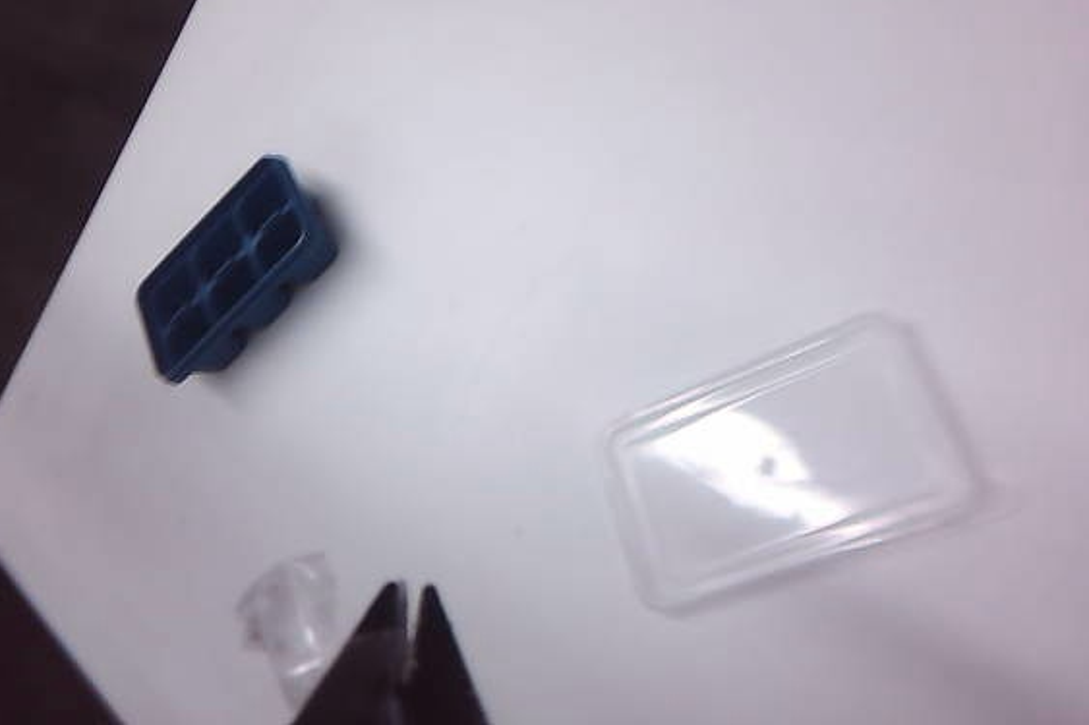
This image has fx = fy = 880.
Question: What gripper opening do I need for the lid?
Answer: 6.6 cm

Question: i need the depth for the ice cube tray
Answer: 44.0 cm

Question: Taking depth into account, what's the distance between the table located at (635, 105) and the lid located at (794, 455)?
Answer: 15.6 cm

